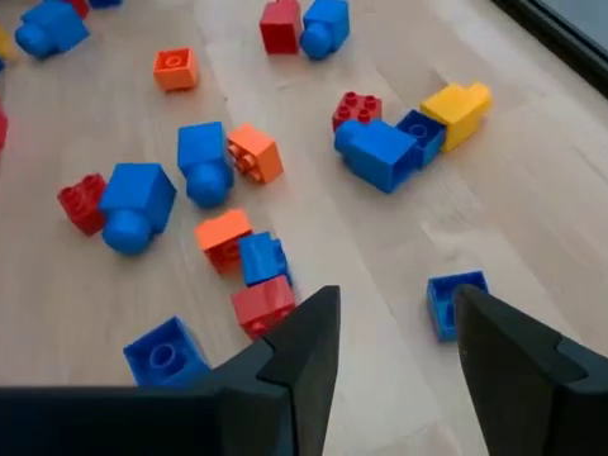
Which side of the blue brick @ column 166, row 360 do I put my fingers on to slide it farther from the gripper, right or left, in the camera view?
right

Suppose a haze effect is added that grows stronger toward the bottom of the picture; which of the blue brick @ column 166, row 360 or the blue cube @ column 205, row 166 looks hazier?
the blue brick

